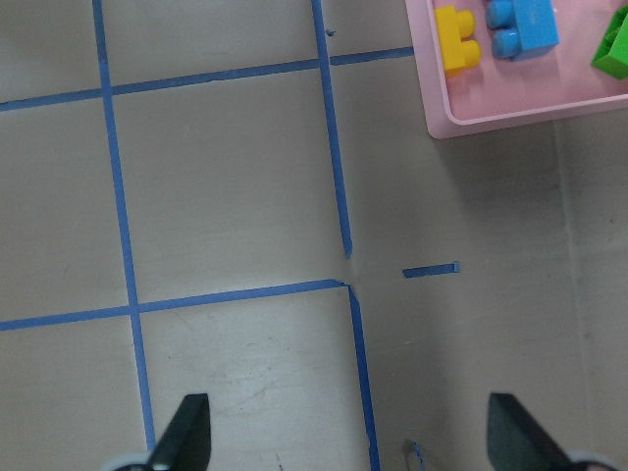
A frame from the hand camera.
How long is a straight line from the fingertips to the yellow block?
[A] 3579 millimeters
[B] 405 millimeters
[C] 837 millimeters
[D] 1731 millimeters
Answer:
[B] 405 millimeters
